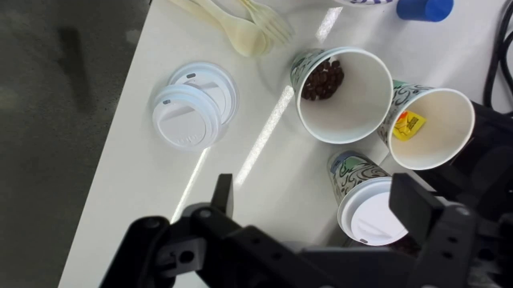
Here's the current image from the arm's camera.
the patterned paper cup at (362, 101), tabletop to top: 12 cm
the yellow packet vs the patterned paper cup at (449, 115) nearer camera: the patterned paper cup
